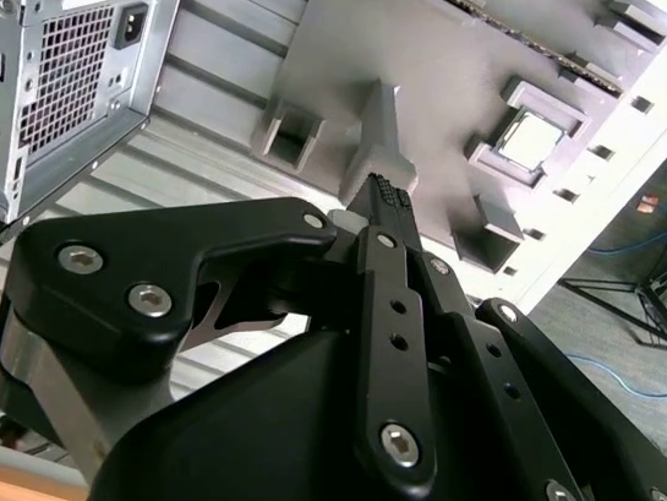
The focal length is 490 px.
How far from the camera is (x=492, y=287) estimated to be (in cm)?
42.3

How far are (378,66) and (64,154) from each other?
0.20m

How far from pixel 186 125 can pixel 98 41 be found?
0.11 m

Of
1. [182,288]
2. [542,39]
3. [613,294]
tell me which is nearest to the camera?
[182,288]

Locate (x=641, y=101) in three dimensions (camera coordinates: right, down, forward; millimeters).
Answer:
(217, -105, 329)

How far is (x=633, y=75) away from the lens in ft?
1.02

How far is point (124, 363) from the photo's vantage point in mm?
70

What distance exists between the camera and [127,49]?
300mm

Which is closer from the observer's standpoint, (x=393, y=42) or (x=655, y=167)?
(x=393, y=42)

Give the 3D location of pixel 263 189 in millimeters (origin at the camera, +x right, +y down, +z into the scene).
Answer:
(-55, -49, 386)

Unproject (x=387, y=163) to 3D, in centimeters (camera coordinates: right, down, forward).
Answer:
(2.4, -3.8, 21.2)

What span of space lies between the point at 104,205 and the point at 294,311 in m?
0.34

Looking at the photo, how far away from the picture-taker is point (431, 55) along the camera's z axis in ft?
1.03

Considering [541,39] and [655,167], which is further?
[655,167]

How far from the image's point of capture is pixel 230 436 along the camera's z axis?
0.206 feet

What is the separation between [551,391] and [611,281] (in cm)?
148.8

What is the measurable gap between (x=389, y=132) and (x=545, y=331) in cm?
151.0

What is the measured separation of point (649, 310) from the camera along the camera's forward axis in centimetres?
126.8

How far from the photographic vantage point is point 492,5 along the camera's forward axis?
0.30 meters

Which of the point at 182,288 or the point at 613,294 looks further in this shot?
the point at 613,294

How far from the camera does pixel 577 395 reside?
9.6cm

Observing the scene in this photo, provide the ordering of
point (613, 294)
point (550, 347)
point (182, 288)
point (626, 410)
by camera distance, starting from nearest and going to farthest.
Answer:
point (182, 288) < point (550, 347) < point (613, 294) < point (626, 410)

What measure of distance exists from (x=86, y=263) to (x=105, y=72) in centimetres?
25.4
